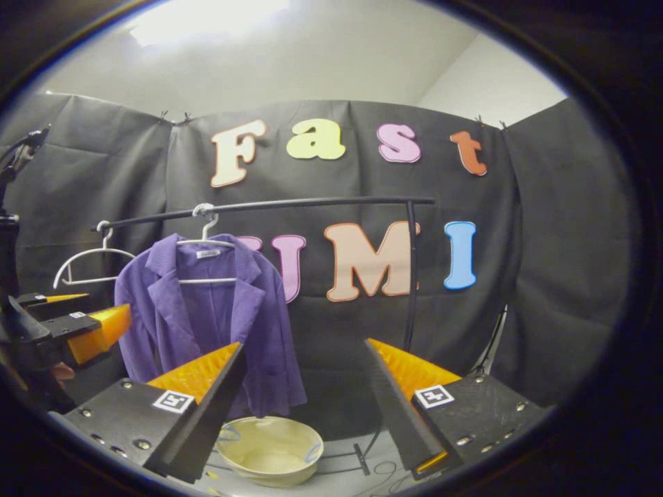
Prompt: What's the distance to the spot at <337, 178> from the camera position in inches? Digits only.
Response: 31.7

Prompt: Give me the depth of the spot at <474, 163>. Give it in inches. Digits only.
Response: 31.9

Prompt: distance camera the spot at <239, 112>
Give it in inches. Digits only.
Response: 32.8

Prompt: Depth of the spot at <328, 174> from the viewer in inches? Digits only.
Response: 31.9

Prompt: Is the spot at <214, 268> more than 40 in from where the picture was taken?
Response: no

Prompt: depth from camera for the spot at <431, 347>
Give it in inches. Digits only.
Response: 31.1

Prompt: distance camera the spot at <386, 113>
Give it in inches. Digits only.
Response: 32.2

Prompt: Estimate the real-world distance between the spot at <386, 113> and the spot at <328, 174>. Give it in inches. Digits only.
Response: 18.5

